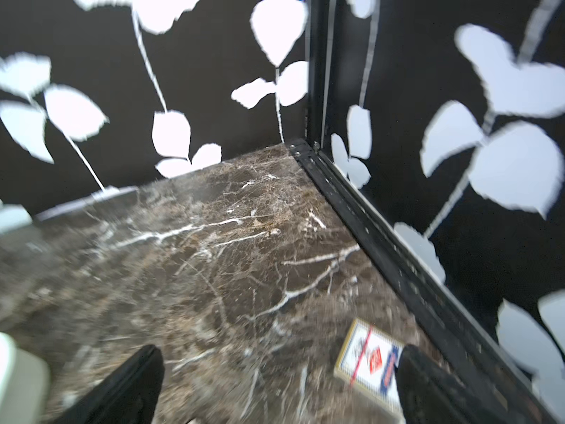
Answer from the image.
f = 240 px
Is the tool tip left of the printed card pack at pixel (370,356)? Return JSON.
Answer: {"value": true}
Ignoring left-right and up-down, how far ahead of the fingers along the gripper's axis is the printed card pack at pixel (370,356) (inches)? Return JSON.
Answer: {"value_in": 3.8}
